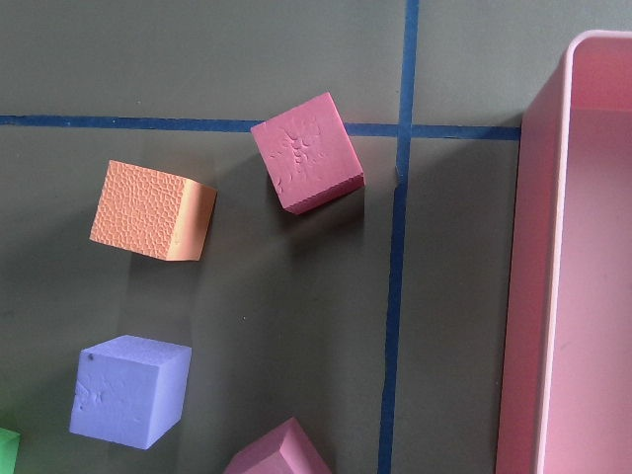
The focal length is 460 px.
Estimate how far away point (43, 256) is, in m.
0.395
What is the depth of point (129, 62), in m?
0.391
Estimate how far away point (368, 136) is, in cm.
36.4
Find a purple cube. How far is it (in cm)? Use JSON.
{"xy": [130, 389], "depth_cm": 32.1}
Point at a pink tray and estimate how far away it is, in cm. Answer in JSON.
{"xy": [567, 377], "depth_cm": 33.8}
